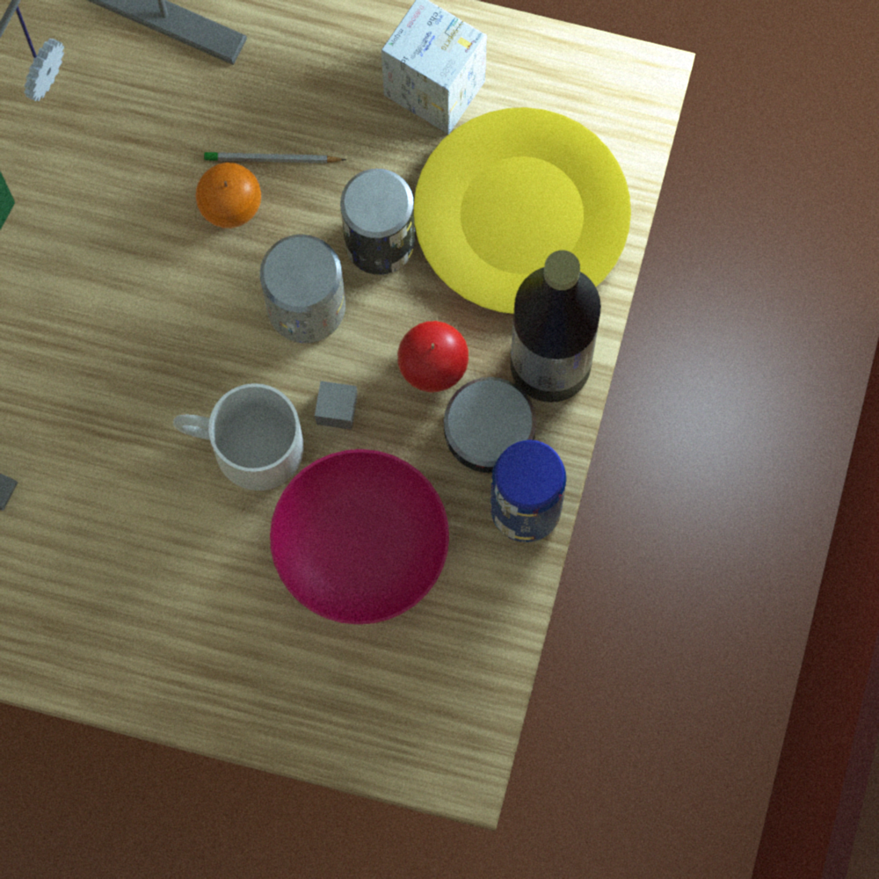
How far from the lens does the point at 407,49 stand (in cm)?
269.1

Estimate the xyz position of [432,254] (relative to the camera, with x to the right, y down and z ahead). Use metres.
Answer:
(-0.006, -0.173, 2.748)

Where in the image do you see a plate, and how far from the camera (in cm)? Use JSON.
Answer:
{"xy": [519, 203], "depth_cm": 277.4}

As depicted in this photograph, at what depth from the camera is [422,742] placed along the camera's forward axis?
2.655m

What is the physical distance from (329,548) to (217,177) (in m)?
0.361

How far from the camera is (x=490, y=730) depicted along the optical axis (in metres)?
2.657

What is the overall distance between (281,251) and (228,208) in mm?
101

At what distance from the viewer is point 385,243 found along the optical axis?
2.668m

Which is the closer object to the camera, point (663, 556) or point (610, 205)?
point (610, 205)

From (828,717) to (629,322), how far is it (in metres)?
0.757

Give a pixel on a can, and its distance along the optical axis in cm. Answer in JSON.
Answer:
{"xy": [302, 288], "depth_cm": 264.4}

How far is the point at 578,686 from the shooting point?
3.348 metres

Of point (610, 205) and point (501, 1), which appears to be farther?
point (501, 1)

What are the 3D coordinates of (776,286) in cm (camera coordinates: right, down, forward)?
(39.8, -18.0, 346.2)

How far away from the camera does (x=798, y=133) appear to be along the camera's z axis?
3508 mm

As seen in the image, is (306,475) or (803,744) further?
(803,744)

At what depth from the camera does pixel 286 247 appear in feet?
8.706

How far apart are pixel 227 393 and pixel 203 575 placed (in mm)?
173

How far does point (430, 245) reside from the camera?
2.750 metres
